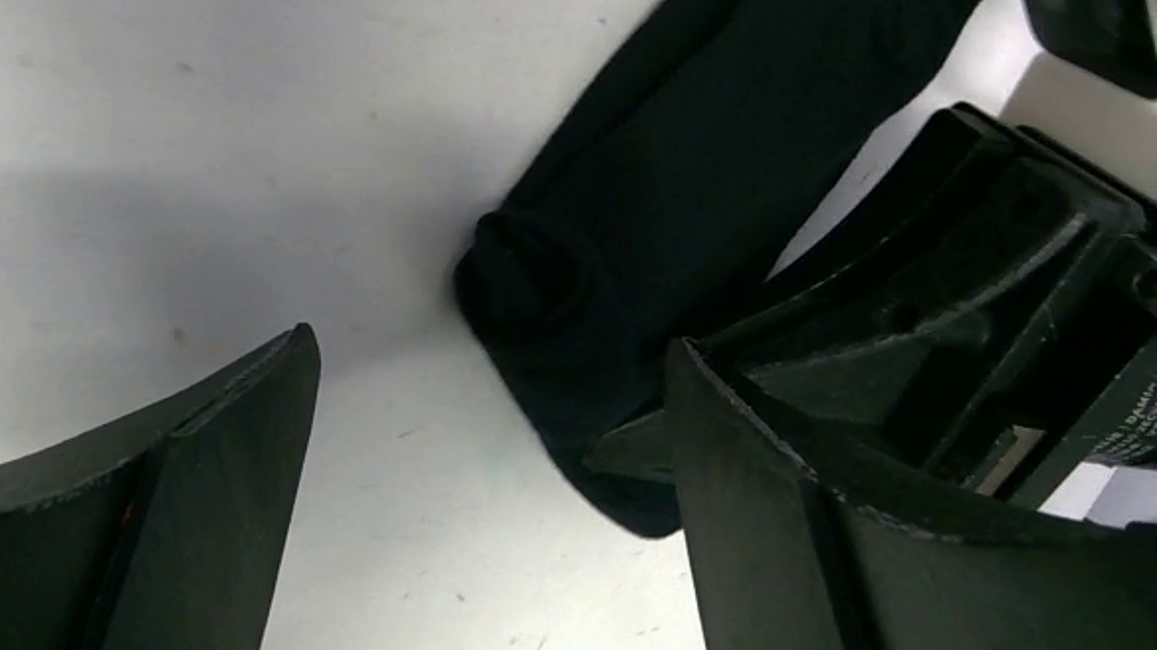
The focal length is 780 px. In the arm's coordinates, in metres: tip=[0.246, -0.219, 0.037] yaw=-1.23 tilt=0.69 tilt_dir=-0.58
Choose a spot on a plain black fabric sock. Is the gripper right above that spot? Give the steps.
Plain black fabric sock: at (652, 220)
Where the gripper would land: (422, 288)
Gap right in the picture ~ 0.055 m
Gap up in the picture ~ 0.008 m
Picture right, in the arm's axes = (cos(yaw), sin(yaw)) = (cos(-1.23), sin(-1.23)) = (0.334, -0.942)
Picture up, in the arm's axes = (-sin(yaw), cos(yaw)) = (0.942, 0.334)
Move = gap right * picture right + gap up * picture up = 0.055 * (0.334, -0.942) + 0.008 * (0.942, 0.334) = (0.026, -0.049) m
Target = tip + move = (0.246, -0.219) + (0.026, -0.049) = (0.272, -0.268) m
Distance to move = sqrt(0.026**2 + (-0.049)**2) = 0.055 m
Lined up (within 0.02 m)? 0.055 >= 0.02, so no
